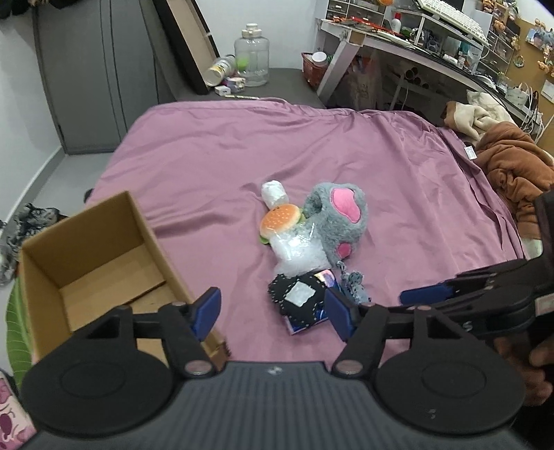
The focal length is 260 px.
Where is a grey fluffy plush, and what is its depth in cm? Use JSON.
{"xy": [335, 230], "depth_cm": 29.1}
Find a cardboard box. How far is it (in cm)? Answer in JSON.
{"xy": [100, 258], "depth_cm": 27.6}
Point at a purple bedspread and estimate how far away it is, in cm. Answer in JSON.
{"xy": [195, 164], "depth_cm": 42.4}
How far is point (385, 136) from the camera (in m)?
0.526
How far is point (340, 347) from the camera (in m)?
0.258
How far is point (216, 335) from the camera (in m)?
0.177
